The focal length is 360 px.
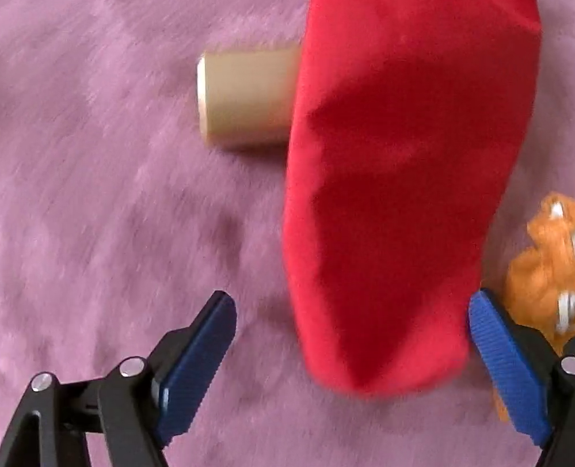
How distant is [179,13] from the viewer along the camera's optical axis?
0.346ft

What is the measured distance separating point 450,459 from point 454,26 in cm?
24.8

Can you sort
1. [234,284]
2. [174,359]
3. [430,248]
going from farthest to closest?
[234,284] > [430,248] > [174,359]

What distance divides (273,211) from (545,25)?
180 mm

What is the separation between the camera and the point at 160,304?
12.7 centimetres

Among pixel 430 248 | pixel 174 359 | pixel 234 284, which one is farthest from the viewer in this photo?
pixel 234 284

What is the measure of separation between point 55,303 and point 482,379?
0.723ft

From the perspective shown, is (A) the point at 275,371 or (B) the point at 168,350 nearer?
(B) the point at 168,350

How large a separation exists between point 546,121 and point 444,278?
118 millimetres

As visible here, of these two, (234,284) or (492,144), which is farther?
(234,284)

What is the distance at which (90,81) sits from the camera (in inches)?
4.13

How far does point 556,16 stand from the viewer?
0.131 meters

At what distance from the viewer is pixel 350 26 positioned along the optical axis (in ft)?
0.272

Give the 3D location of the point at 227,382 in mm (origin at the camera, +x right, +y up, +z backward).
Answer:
(-27, -62, -139)

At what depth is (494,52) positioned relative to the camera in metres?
0.087

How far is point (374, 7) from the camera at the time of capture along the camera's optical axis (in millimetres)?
81

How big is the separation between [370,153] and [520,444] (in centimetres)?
28.8

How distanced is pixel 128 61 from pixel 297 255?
0.293ft

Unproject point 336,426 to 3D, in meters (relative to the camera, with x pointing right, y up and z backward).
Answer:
(0.020, -0.096, -0.155)

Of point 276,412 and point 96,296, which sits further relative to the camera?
point 276,412

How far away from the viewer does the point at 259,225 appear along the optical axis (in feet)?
0.421

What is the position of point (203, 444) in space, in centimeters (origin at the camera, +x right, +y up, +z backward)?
(-4.4, -9.9, -14.3)

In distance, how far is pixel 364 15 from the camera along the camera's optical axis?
0.269 ft
